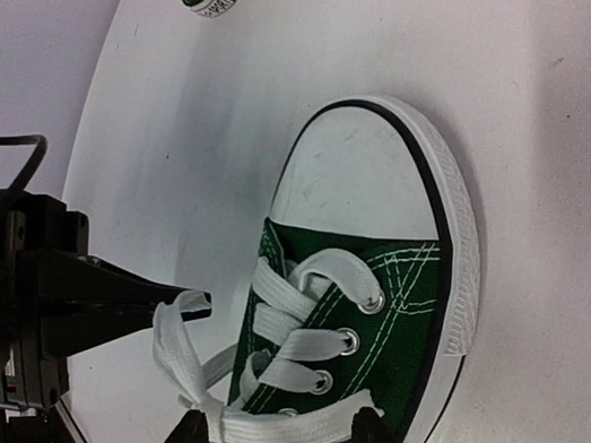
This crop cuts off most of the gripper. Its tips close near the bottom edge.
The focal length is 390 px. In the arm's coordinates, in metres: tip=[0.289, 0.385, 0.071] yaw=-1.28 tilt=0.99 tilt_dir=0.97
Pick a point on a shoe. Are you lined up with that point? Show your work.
Shoe: pixel (361, 318)
Going straight down, the gripper lands at: (336, 408)
Gap right in the picture ≈ 0.001 m
Gap up in the picture ≈ 0.028 m
Picture right, in the arm's axes = (cos(yaw), sin(yaw)) = (cos(-1.28), sin(-1.28)) = (0.287, -0.958)
Picture up, in the arm's axes = (-sin(yaw), cos(yaw)) = (0.958, 0.287)
Move = gap right * picture right + gap up * picture up = 0.001 * (0.287, -0.958) + 0.028 * (0.958, 0.287) = (0.027, 0.007) m
Target = tip + move = (0.289, 0.385) + (0.027, 0.007) = (0.316, 0.392) m
Distance to move = sqrt(0.027^2 + 0.007^2) = 0.028 m
Lined up (within 0.02 m)? 0.028 >= 0.02, so no
